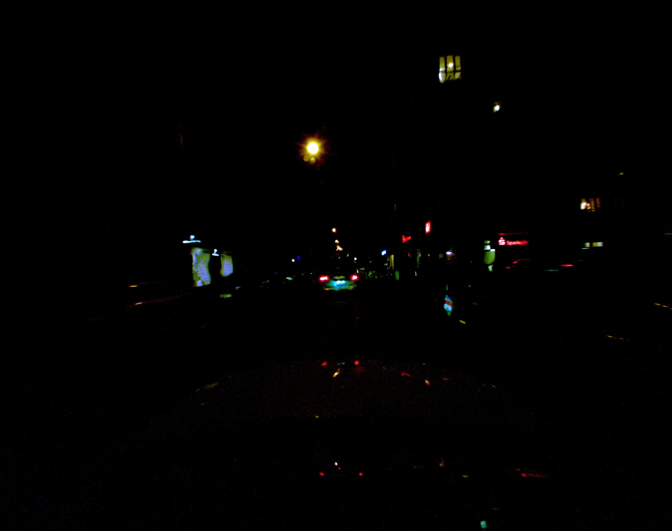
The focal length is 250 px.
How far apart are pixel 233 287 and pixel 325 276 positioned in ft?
14.0

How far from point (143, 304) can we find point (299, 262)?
152 ft

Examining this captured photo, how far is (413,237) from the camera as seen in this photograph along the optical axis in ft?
79.8

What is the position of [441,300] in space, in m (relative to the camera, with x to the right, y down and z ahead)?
(2.11, 0.76, 5.28)

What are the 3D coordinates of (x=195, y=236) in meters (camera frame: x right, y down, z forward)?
(-8.30, -1.58, 14.42)

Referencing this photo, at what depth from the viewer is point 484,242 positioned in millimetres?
25060

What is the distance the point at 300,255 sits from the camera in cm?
5545

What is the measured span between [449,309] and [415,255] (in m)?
26.0

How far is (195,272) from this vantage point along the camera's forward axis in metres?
17.2

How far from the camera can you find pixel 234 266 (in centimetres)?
2130

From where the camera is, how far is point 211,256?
17630mm

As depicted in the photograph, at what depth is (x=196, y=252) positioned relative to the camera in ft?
56.8

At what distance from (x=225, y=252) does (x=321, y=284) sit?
12.6m

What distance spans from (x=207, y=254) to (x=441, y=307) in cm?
1667

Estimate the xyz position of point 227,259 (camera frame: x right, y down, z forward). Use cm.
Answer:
(-949, -40, 2101)

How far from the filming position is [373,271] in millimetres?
26343

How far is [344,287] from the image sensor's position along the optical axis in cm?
1174
